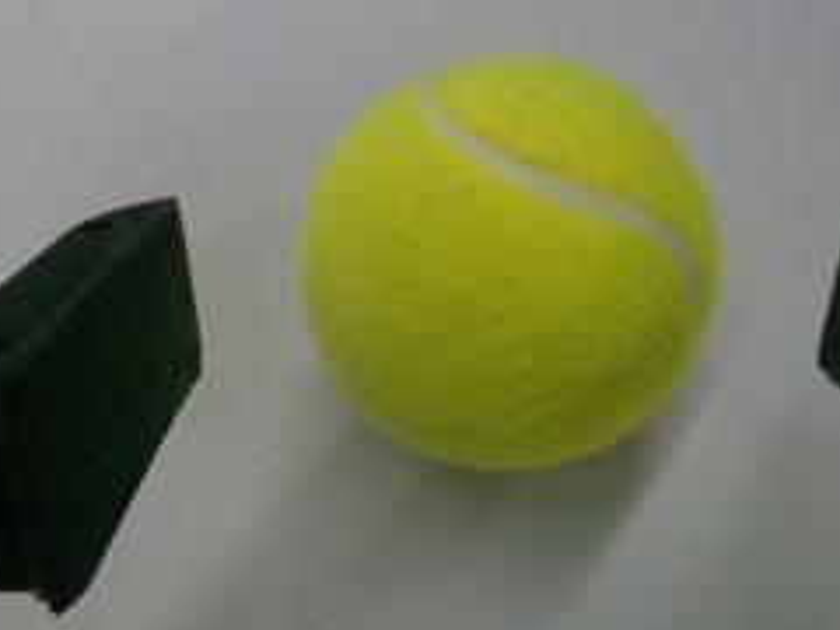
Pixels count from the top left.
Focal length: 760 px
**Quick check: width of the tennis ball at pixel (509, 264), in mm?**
About 60 millimeters.

